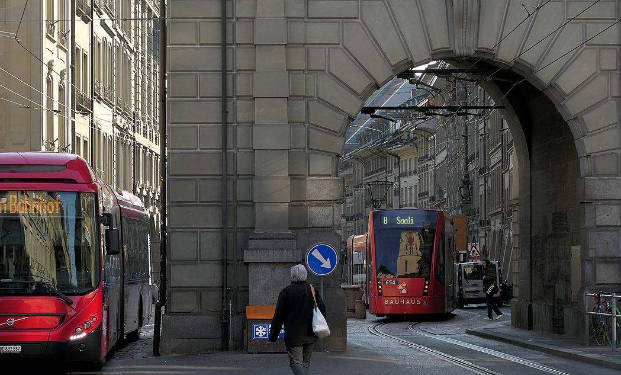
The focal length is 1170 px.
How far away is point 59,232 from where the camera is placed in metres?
17.0

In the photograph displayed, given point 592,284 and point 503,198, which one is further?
point 503,198

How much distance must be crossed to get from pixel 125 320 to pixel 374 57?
22.8ft

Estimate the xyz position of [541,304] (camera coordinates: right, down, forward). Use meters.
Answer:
(5.41, 2.74, 27.40)

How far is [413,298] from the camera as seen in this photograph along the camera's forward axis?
1476 inches

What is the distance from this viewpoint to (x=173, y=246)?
21706 mm

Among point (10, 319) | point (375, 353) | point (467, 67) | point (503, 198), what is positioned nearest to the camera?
point (10, 319)

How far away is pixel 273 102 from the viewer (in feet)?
70.9

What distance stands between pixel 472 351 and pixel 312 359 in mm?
4151

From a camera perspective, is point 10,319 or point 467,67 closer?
point 10,319

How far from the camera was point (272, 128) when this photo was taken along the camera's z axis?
21.6 metres

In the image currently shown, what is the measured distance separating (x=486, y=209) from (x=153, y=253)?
22.9m

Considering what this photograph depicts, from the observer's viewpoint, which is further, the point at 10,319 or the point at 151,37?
the point at 151,37

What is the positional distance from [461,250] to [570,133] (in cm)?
2808

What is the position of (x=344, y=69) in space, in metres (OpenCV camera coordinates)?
(0.63, -2.21, 21.99)

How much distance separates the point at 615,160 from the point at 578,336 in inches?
135

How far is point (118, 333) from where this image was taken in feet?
69.0

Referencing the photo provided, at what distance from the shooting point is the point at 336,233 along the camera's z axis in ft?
71.5

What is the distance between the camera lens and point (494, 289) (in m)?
38.1

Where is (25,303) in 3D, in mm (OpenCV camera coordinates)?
(-4048, 1641, 16554)

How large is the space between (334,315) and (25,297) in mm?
6505

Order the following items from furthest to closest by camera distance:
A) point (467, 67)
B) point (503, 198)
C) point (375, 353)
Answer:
point (503, 198) > point (467, 67) > point (375, 353)

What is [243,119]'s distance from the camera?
21784 mm
